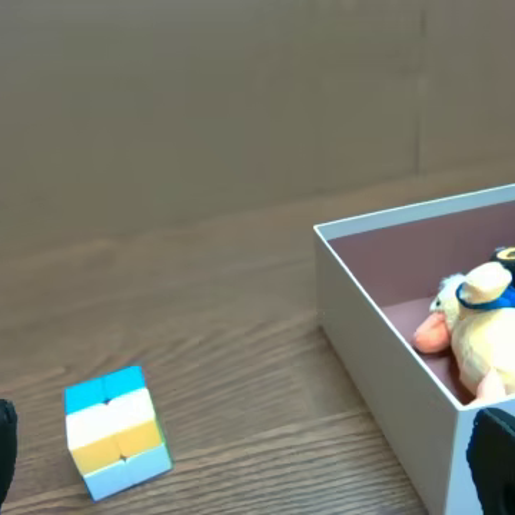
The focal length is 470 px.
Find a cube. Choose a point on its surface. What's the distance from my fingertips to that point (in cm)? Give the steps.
Where the fingertips would meet: pixel (242, 423), depth ~ 9.5 cm
Cube: pixel (116, 441), depth ~ 25.9 cm
Ahead = object depth - fingertip depth = 25.9 - 9.5 = 16.4 cm
Right of the fingertips ~ -7.2 cm
Down from the fingertips ~ 6.8 cm
Distance = sqrt(ahead**2 + right**2 + down**2) = sqrt(16.4**2 + (-7.2)**2 + 6.8**2) = 19.2 cm
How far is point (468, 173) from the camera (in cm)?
63.0
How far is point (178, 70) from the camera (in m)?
0.534
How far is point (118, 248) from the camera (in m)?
0.576
